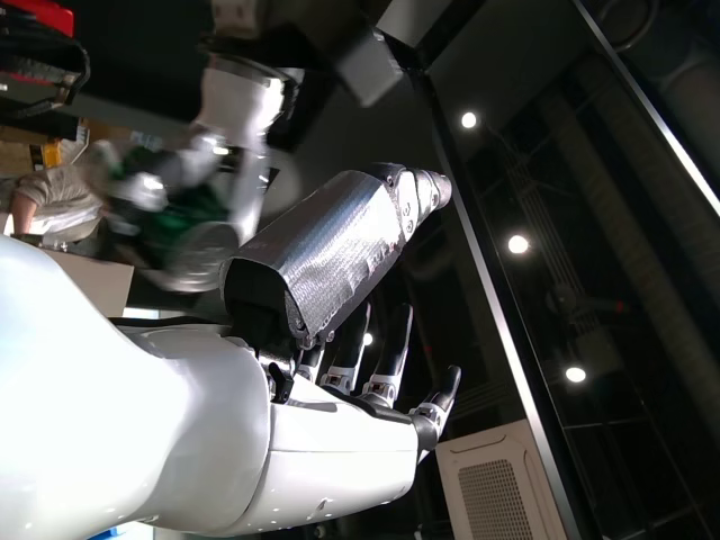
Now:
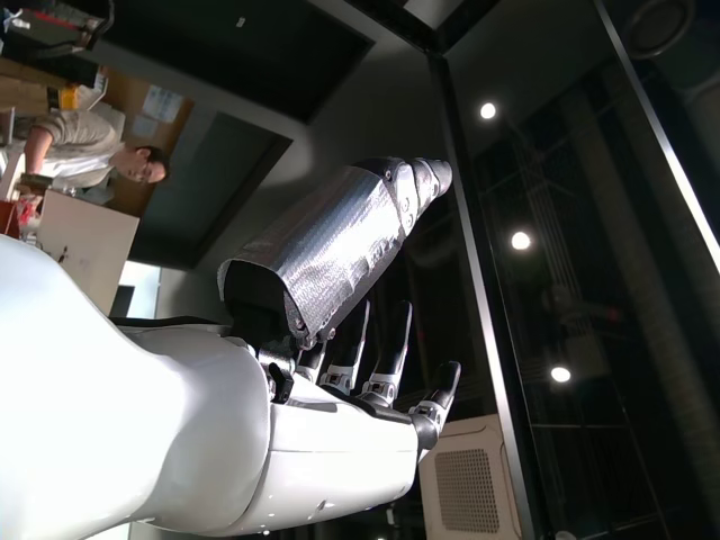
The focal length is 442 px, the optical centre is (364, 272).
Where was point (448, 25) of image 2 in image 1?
[426, 42]
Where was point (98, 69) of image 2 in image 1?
[78, 121]
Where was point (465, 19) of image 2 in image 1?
[443, 34]
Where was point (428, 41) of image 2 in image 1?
[408, 59]
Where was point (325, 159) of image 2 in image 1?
[313, 184]
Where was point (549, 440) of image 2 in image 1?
[572, 442]
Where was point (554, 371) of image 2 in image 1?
[568, 372]
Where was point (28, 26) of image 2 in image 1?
[6, 88]
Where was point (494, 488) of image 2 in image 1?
[523, 499]
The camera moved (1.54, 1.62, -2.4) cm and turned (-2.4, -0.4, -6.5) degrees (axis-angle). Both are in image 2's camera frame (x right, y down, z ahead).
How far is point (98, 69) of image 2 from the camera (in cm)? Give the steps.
Match in image 1: (78, 121)
Lens distortion: small
Without the rotation = (78, 121) rotated by (2.4, 0.4, 6.5) degrees = (98, 69)
Shift in x = 98 - 98 = 0 px, too small to triangulate
Depth by eye ≈ 379.5 cm
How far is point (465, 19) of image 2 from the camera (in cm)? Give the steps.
Match in image 1: (443, 34)
Lens distortion: small
Without the rotation = (443, 34) rotated by (2.4, 0.4, 6.5) degrees = (476, 20)
Shift in x = 476 - 465 = 11 px
Pixels from centre = 476 - 364 = 112 px
Depth = (focal length × move right - pixels from centre × move ahead) / shift = (442 × 1.54 - 112 × (-2.4)) / 11 = (680.68 - (-268.8)) / 11 = 949.48 / 11 = 86.3 cm
